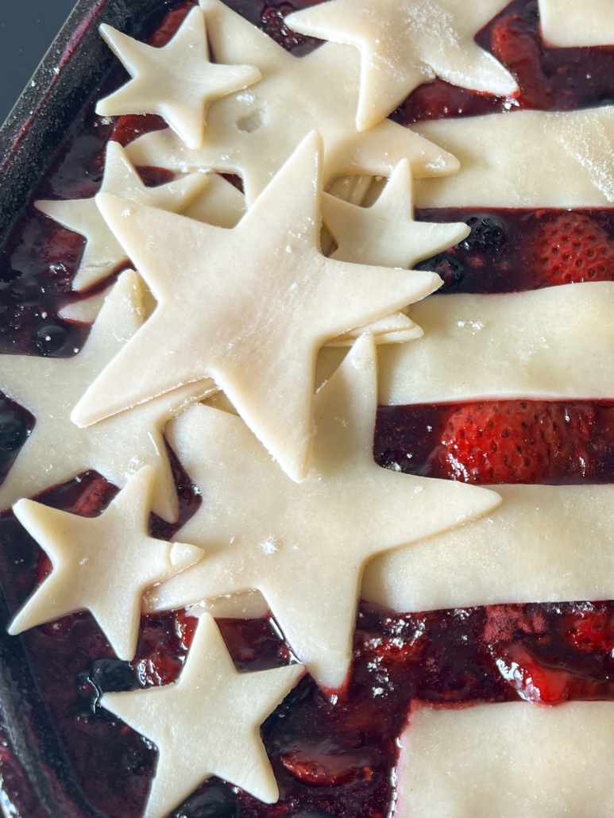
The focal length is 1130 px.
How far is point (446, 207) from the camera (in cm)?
27.0
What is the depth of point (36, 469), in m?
0.248
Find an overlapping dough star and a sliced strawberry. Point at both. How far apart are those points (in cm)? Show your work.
Overlapping dough star: at (236, 292), depth ≈ 24.3 cm
Sliced strawberry: at (515, 441), depth ≈ 24.5 cm
Offset in the image plane ≈ 6.9 cm
Depth offset = 24.5 - 24.3 = 0.2 cm
Distance = sqrt(offset in the image plane^2 + depth offset^2) = sqrt(6.9^2 + 0.2^2) = 6.9 cm
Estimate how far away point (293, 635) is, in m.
0.235
